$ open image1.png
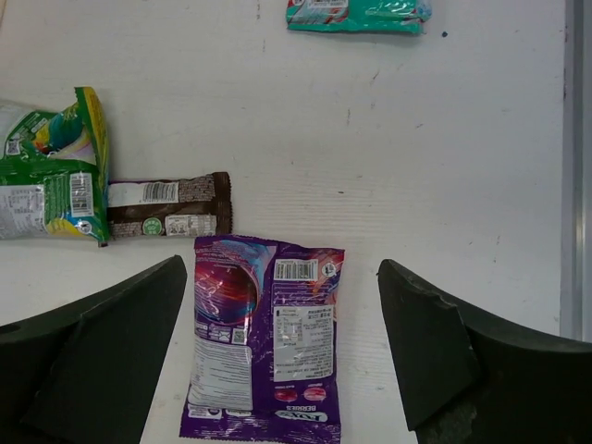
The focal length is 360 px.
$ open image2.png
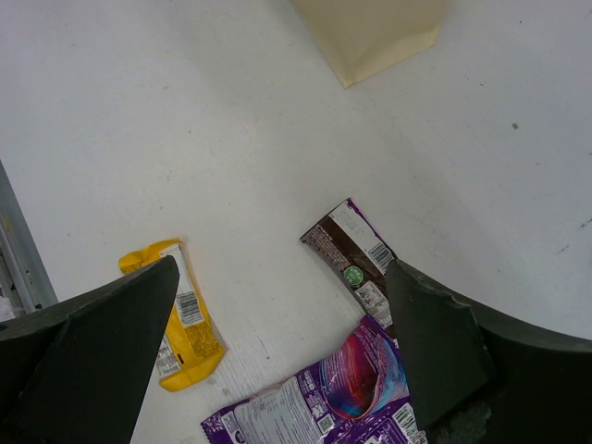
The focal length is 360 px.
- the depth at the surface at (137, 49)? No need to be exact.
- ~43 cm.
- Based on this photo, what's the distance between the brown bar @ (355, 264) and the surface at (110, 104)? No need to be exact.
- ~33 cm.
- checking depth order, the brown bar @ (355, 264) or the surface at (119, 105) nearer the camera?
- The brown bar @ (355, 264).
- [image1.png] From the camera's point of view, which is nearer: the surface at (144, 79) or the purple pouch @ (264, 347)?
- The purple pouch @ (264, 347).
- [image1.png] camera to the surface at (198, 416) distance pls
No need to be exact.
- ~31 cm.
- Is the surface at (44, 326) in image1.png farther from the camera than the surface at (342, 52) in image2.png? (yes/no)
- No.
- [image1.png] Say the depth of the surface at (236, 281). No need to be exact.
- ~30 cm.
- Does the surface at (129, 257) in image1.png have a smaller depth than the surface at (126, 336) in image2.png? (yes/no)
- No.
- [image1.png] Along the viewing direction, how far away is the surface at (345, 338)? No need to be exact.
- ~32 cm.
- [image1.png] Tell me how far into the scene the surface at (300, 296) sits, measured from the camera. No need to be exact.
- ~29 cm.
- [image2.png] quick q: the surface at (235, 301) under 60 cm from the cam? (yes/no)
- Yes.
